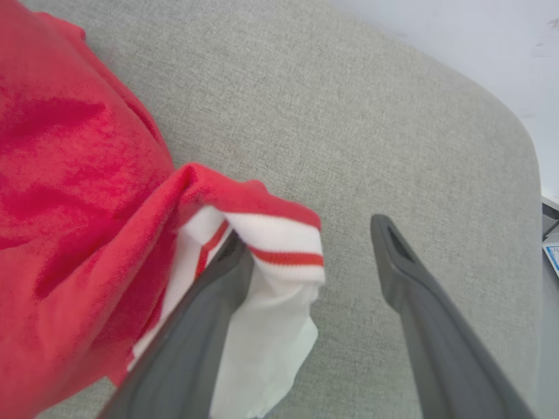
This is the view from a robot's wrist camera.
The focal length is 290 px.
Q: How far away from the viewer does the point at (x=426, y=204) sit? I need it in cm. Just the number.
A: 20.5
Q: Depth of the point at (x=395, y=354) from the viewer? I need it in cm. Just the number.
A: 17.3
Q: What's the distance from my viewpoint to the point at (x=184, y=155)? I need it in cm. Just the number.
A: 17.0
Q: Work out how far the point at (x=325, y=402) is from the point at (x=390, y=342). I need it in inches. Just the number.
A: 2.1
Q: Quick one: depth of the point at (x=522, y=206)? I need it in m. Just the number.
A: 0.242
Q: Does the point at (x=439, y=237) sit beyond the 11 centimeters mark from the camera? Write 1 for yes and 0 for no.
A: 1
